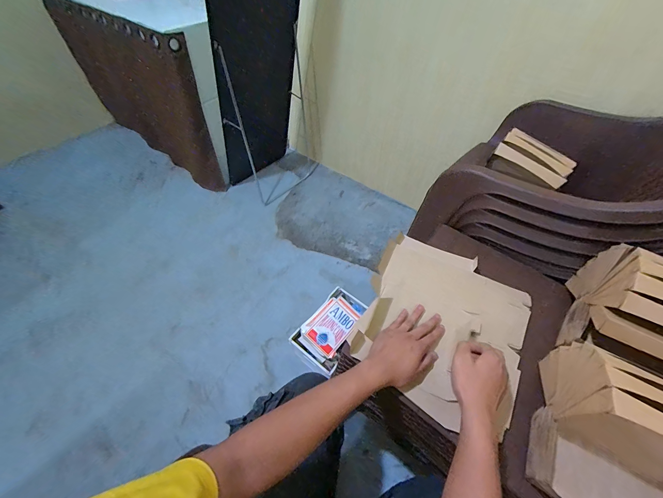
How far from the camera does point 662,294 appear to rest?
0.443m

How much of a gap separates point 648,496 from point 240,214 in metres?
1.615

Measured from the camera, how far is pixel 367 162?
1.621 metres

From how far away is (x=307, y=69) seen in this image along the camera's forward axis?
4.917 ft

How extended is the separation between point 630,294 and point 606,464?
0.847ft

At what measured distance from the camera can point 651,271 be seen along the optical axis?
17.87 inches

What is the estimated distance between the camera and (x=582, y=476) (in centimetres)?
42.7

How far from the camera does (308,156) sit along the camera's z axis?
1.886m

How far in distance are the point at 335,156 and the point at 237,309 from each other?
1.072m

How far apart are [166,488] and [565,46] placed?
4.573 feet

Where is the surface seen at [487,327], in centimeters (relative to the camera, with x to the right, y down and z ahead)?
(31.3, 15.8, 58.5)

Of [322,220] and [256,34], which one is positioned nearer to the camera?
[256,34]

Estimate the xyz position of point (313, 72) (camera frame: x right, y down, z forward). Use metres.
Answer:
(-0.093, -0.919, 1.523)

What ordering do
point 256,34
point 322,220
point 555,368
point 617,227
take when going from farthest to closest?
point 322,220 → point 256,34 → point 617,227 → point 555,368

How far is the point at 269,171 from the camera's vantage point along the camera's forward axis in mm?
1877

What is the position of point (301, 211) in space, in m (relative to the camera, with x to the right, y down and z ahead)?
(-0.168, -0.215, 1.657)

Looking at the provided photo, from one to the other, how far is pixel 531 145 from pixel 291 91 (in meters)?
1.213

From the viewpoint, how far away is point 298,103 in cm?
160.9

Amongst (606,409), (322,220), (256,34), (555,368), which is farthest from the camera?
(322,220)

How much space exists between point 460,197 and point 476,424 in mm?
515

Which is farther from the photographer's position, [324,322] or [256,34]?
[256,34]

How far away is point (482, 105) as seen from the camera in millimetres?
1104

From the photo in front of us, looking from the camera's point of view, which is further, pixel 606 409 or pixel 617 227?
pixel 617 227
